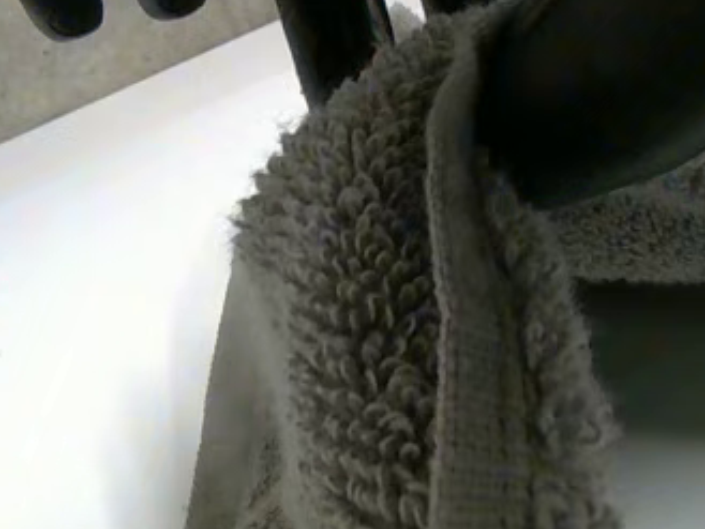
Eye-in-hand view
1. What is the distance between the camera and the surface at (x=84, y=208)?
Options: 13 inches | 20 inches
20 inches
2. What is the distance between the camera and the surface at (x=202, y=238)?
Options: 31 inches | 17 inches
17 inches
3. What is the distance between the camera and the surface at (x=35, y=410)?
Options: 14 inches | 7 inches
14 inches
4. What is the distance between the camera and the surface at (x=43, y=210)?
Options: 5 inches | 21 inches | 10 inches | 44 inches
21 inches
